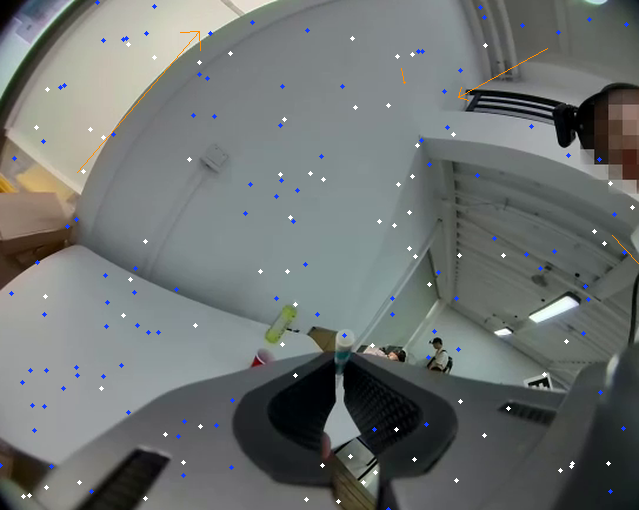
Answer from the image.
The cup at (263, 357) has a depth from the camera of 0.48 metres.
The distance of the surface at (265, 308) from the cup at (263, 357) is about 0.46 metres.
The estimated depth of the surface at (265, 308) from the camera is 0.93 metres.
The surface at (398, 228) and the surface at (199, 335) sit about 1.45 metres from each other.
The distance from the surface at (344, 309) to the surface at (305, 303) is 0.43 metres.
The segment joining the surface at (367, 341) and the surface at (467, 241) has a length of 2.16 metres.
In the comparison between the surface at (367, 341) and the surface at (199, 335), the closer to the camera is the surface at (199, 335).
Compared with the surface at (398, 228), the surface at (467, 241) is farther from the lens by 0.68 metres.
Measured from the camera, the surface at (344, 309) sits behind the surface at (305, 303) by 0.29 metres.
